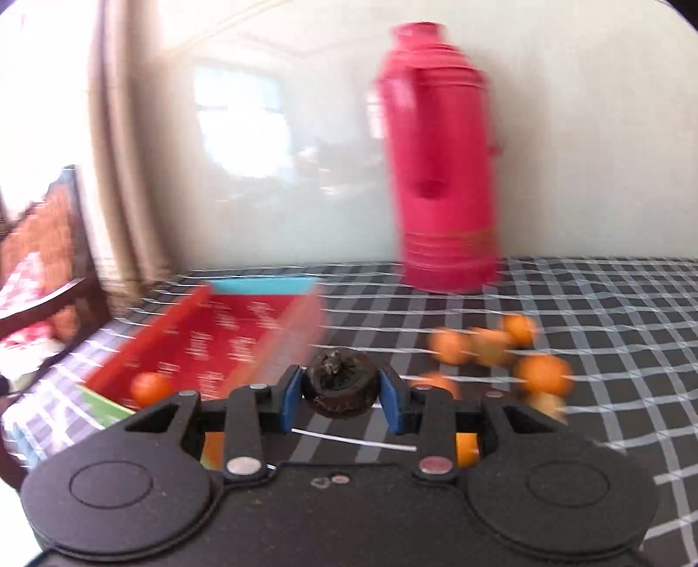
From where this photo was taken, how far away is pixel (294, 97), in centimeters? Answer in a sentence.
From the lens, pixel (294, 97) is about 49.6 cm away.
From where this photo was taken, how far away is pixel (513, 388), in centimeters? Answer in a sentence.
From the lens, pixel (513, 388) is about 23.3 cm away.
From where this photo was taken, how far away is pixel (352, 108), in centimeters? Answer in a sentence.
From the lens, pixel (352, 108) is about 47.7 cm away.
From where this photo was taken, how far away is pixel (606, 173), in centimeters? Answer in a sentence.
From the lens, pixel (606, 173) is about 36.7 cm away.
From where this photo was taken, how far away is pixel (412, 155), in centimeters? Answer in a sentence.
From the lens, pixel (412, 155) is about 33.4 cm away.
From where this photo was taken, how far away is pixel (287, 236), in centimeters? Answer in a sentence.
From the lens, pixel (287, 236) is about 61.9 cm away.
